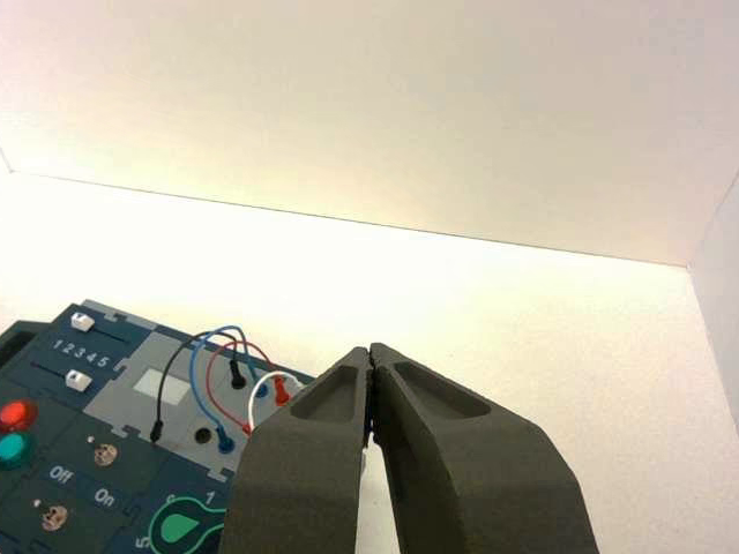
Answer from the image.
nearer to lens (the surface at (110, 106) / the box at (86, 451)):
The box at (86, 451)
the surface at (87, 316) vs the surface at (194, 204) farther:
The surface at (194, 204)
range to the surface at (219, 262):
68.5cm
